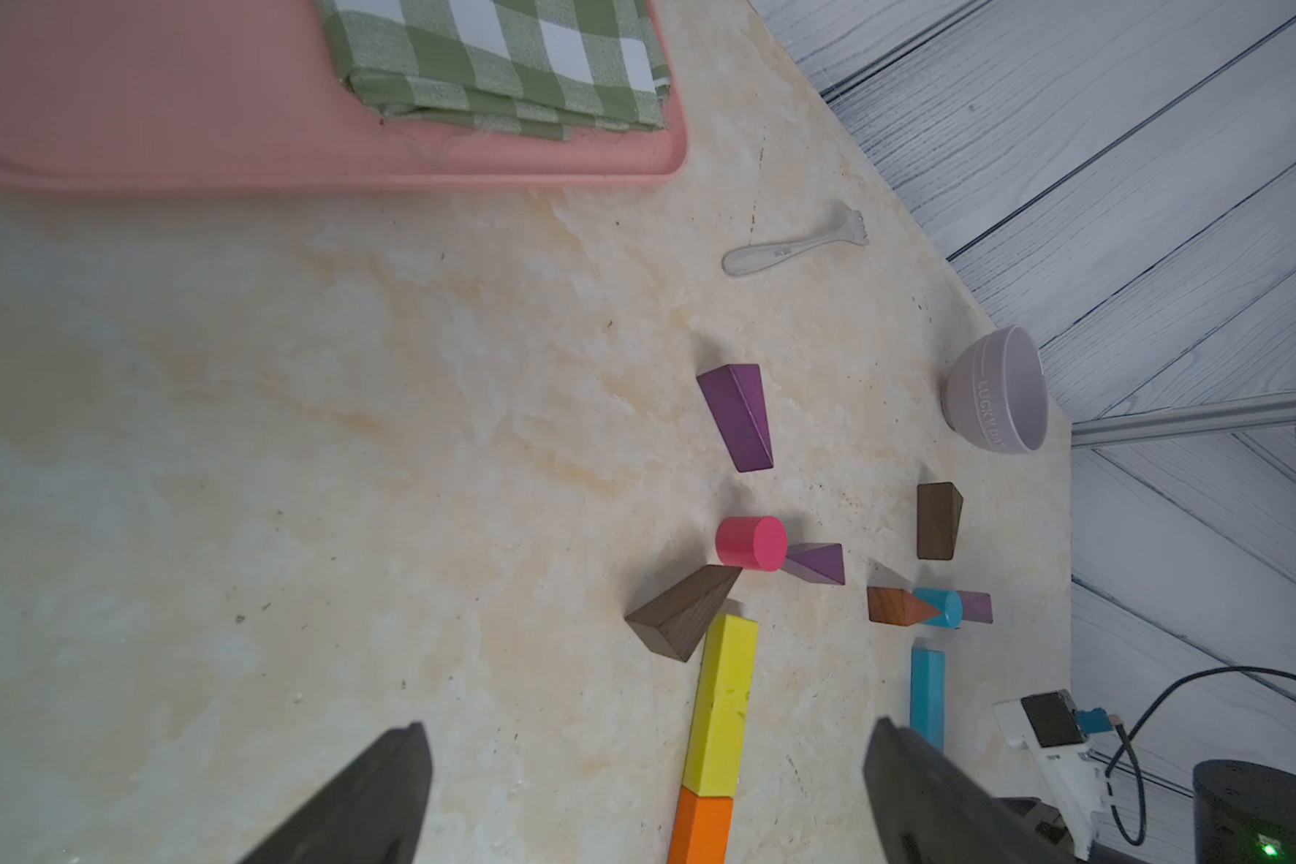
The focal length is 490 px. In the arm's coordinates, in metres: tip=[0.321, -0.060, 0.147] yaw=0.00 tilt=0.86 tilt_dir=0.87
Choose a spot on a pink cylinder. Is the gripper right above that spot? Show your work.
Pink cylinder: at (751, 540)
Going straight down, the gripper lands at: (438, 637)
Gap right in the picture ≈ 0.158 m
Gap up in the picture ≈ 0.037 m
Picture right, in the arm's axes = (cos(yaw), sin(yaw)) = (cos(0.00), sin(0.00)) = (1.000, 0.000)
Picture up, in the arm's axes = (-sin(yaw), cos(yaw)) = (0.000, 1.000)
Move = gap right × picture right + gap up × picture up = 0.158 × (1.000, 0.000) + 0.037 × (0.000, 1.000) = (0.158, 0.037) m
Target = tip + move = (0.321, -0.060) + (0.158, 0.037) = (0.479, -0.023) m
Distance to move = √(0.158² + 0.037²) = 0.162 m
Lined up (within 0.02 m)? 0.162 ≥ 0.02, so no
